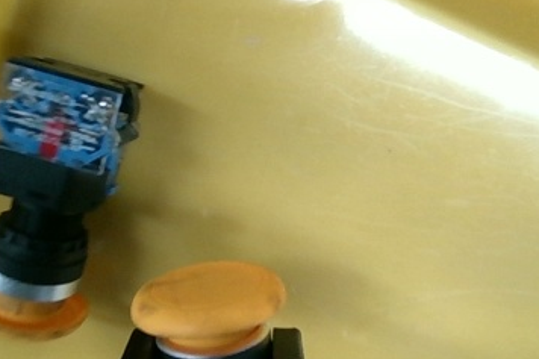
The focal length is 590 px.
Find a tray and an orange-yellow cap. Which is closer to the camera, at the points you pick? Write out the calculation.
Tray: at (418, 108), depth ≈ 18.2 cm
Orange-yellow cap: at (209, 308), depth ≈ 13.8 cm
Comparison: 13.8 < 18.2
Answer: orange-yellow cap
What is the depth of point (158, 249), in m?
0.20
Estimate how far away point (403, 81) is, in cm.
18.0
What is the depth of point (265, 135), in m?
0.18
